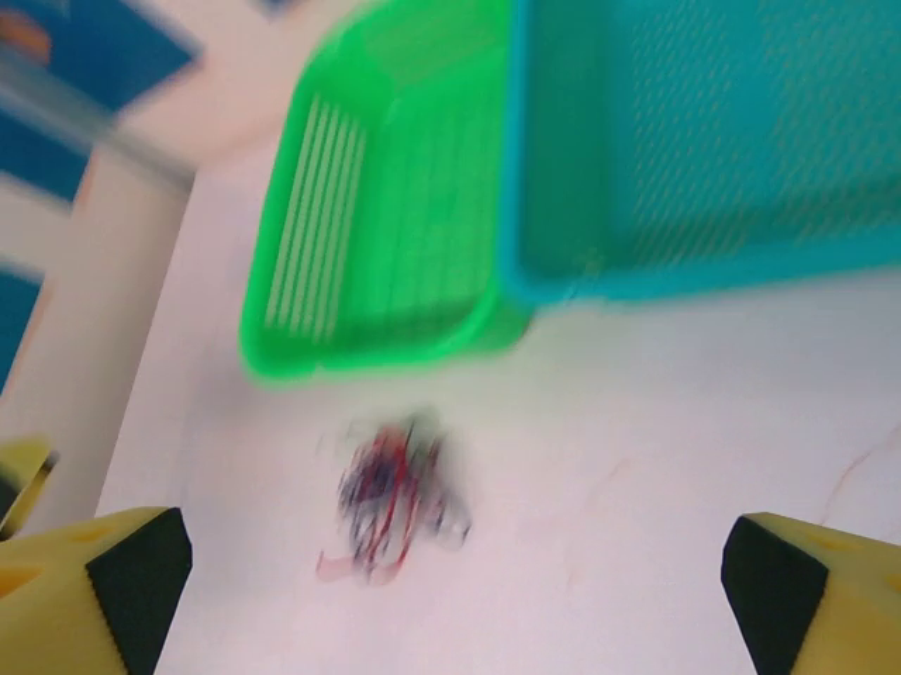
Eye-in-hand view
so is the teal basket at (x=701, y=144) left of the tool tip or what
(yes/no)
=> No.
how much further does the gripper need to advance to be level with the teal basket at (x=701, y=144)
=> About 33.3 cm.
